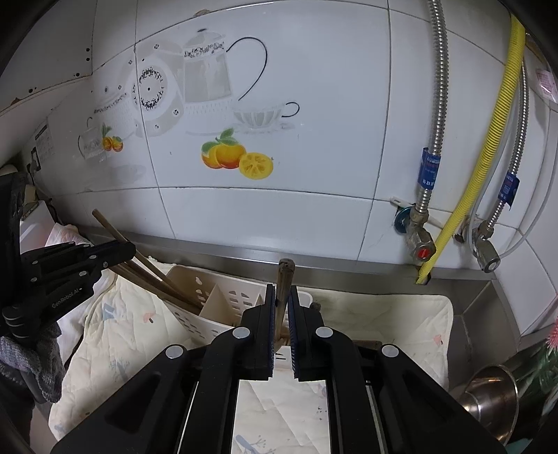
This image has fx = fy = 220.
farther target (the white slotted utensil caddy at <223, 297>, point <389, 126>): the white slotted utensil caddy at <223, 297>
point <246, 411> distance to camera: 23.9 cm
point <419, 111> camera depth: 17.4 cm
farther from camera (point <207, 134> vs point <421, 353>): point <421, 353>
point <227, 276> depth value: 27.2 cm
